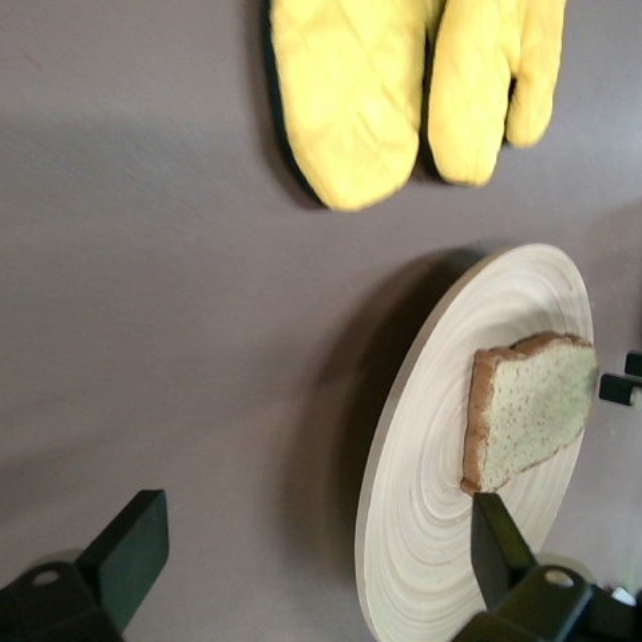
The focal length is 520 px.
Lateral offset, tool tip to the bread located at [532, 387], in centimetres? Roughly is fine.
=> Right by 15 centimetres
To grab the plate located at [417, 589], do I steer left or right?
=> Right
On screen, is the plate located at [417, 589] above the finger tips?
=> No
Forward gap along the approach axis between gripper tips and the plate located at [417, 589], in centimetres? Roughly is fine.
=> 17 centimetres
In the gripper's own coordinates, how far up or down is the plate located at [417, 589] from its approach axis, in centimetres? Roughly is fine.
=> Down by 13 centimetres
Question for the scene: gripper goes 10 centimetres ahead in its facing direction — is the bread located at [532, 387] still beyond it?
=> Yes
